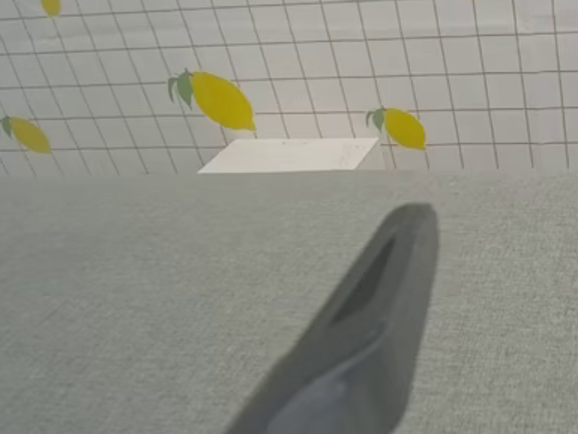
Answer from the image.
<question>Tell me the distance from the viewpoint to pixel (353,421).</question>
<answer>8.2 cm.</answer>
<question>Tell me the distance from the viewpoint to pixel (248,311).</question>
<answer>37.0 cm.</answer>
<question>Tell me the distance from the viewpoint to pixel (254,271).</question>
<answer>40.1 cm.</answer>
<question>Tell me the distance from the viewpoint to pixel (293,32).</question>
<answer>102.0 cm.</answer>
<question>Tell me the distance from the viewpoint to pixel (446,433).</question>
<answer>26.9 cm.</answer>
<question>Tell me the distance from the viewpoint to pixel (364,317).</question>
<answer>8.9 cm.</answer>
